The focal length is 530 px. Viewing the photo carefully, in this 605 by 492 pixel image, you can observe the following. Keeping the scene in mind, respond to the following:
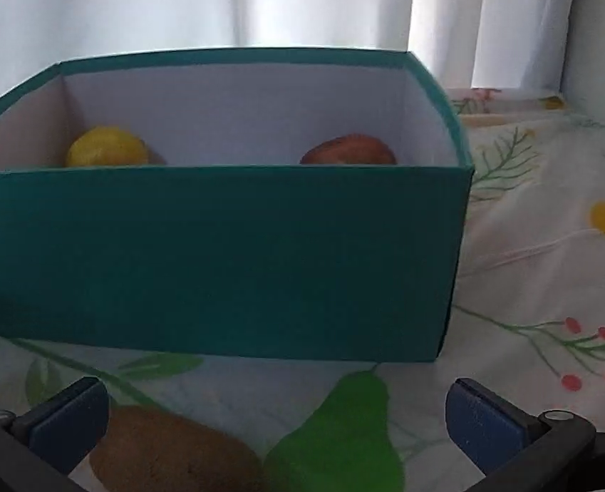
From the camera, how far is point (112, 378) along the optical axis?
252 millimetres

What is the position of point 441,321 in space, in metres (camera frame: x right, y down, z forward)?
(0.067, 0.036, 0.249)

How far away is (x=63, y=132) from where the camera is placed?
0.401m

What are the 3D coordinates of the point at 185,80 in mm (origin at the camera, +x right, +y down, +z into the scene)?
(-89, -128, 390)

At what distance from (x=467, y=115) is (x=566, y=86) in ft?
0.682

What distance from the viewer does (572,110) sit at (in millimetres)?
580

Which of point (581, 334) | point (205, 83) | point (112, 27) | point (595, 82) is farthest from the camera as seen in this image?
point (595, 82)

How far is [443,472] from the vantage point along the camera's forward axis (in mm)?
209

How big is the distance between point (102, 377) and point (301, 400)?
0.335 ft

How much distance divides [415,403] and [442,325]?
0.040 metres

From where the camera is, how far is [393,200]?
21.1 centimetres

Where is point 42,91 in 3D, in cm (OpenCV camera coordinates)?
(-19.9, -12.0, 36.3)

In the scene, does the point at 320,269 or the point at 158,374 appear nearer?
the point at 320,269

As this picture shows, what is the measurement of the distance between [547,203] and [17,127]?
0.408 meters

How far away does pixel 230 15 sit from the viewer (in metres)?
0.473

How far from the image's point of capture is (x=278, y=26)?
0.496 m

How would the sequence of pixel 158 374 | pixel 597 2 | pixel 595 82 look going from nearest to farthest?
pixel 158 374 → pixel 597 2 → pixel 595 82

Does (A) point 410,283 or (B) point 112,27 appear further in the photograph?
(B) point 112,27

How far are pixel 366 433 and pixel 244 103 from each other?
26.9 centimetres

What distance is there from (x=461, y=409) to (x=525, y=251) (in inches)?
10.00

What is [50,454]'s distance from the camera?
0.293 ft

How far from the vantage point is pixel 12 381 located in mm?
247
